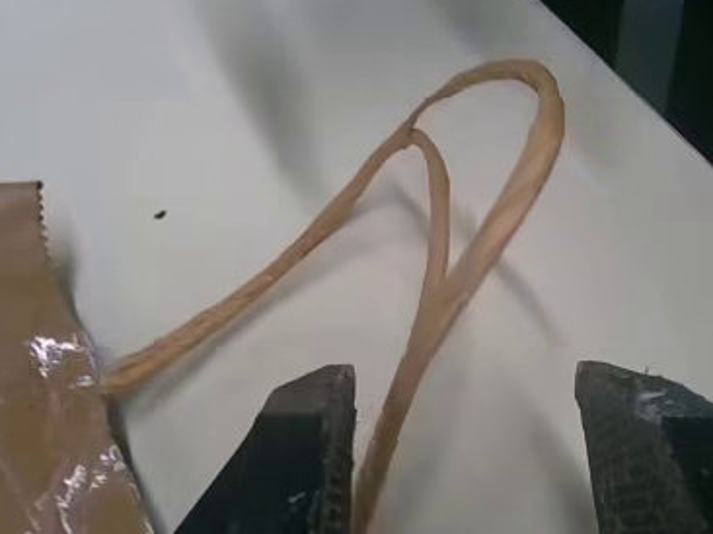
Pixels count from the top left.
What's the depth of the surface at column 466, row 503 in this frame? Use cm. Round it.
~12 cm.
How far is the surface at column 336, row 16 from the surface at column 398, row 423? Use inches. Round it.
~5 in.
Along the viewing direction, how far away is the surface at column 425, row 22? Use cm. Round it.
~21 cm.
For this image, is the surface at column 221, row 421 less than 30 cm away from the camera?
Yes.
